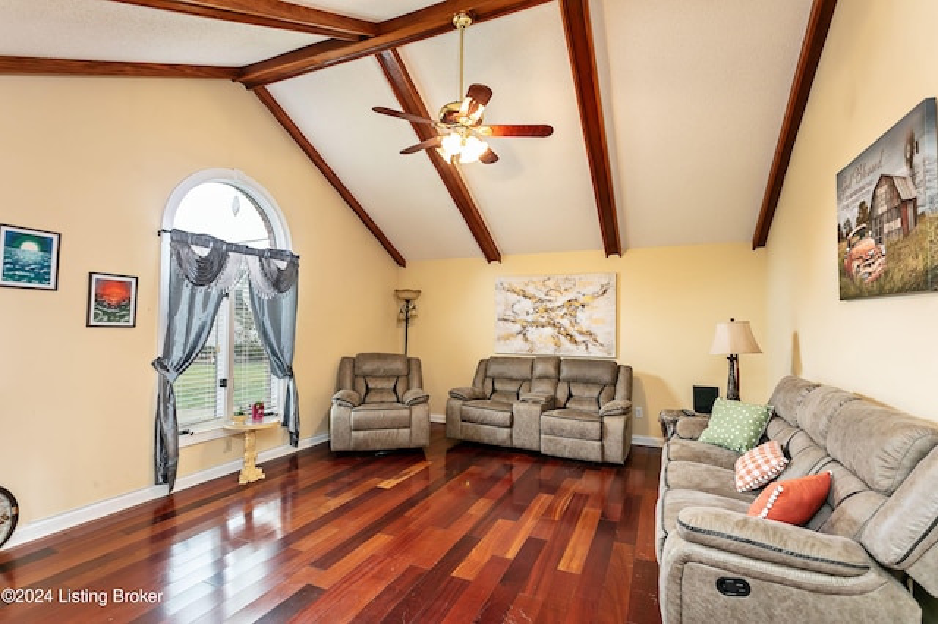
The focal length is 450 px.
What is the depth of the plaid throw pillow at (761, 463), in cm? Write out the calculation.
Edges: (735, 488), (788, 459)
Physical size ≈ 34.1 cm
Size in the image = sqrt((788 - 735)^2 + (488 - 459)^2) = 60 px
Distance from the camera = focal length * physical size / size in the image = 450 * 34.1 / 60 = 255.8 cm
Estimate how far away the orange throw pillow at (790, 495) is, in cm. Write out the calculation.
Edges: (747, 511), (828, 496)
Physical size ≈ 34.8 cm
Size in the image = sqrt((828 - 747)^2 + (511 - 496)^2) = 82 px
Distance from the camera = focal length * physical size / size in the image = 450 * 34.8 / 82 = 191.0 cm
